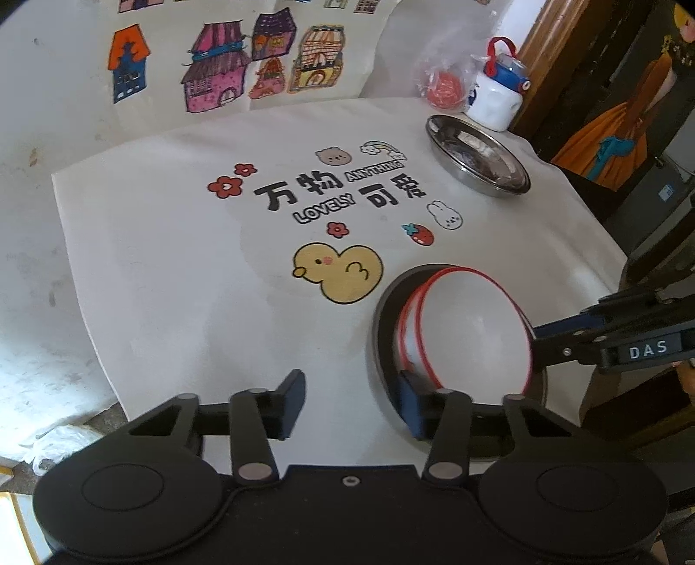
Of the surface at 302,305 and the surface at 385,125, the more remote from the camera is the surface at 385,125.
Of the surface at 606,184 and the surface at 212,447, the one farther from the camera is the surface at 606,184.
The real-world distance between the surface at 174,84 and the surface at 212,447 is approximately 33.8 centimeters.
Along the camera's viewing axis, the surface at 336,267 is 24.8 centimeters out.
The range from the camera to the surface at 174,84 is 24.9 centimeters.
A string stretched from the surface at 336,267 to the surface at 302,305 would measure 4.4 centimeters.
From the viewpoint of this photo, the surface at 267,269 is 22.9 centimeters away.
As the crow flies, the surface at 267,269 to the surface at 385,125 is 30.3 centimeters.
